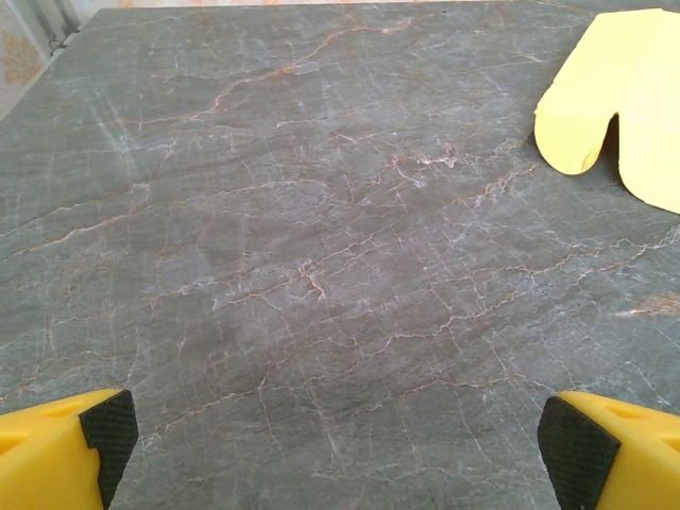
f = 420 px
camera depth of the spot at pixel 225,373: 170 mm.
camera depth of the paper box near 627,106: 216 mm.
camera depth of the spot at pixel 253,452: 151 mm.
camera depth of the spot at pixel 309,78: 302 mm.
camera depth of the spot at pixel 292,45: 333 mm.
